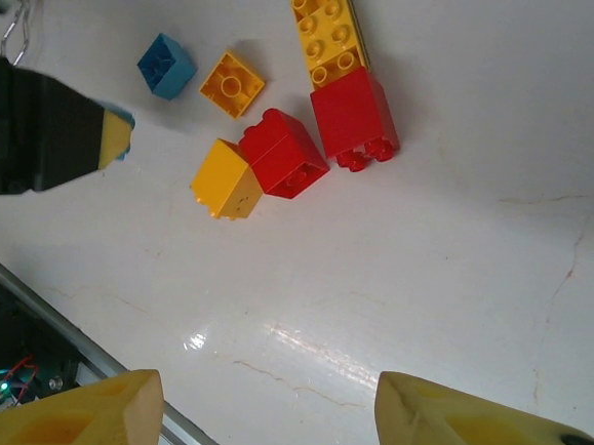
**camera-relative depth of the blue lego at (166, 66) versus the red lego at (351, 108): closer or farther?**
farther

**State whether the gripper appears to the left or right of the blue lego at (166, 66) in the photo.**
right

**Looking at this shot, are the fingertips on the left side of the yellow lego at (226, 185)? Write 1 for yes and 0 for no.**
0

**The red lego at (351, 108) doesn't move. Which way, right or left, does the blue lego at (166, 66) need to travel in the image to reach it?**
right

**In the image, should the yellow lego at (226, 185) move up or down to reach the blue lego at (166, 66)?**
up

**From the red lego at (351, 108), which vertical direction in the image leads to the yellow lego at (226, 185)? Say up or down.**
down

